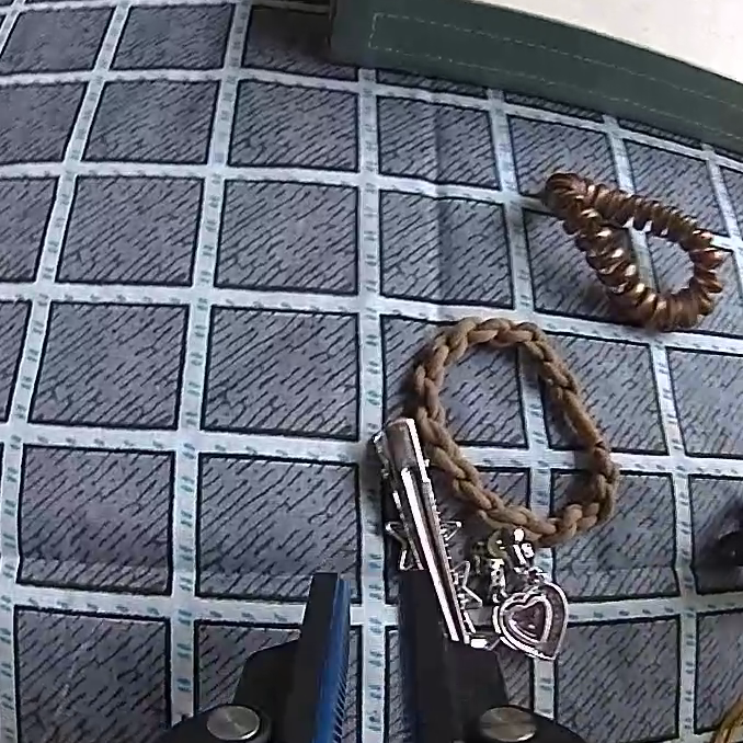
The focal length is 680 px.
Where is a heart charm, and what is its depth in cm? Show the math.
Pixel: (529, 620)
Edges: (520, 651), (541, 577)
Apparent size = √((541 - 520)² + (651 - 577)²) = 77 px
Physical size ≈ 1.9 cm
Distance from the camera = focal length · physical size / apparent size = 680 · 1.9 / 77 = 16.8 cm
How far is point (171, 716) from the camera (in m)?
0.134
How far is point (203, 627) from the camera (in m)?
0.141
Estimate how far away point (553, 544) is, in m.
0.157
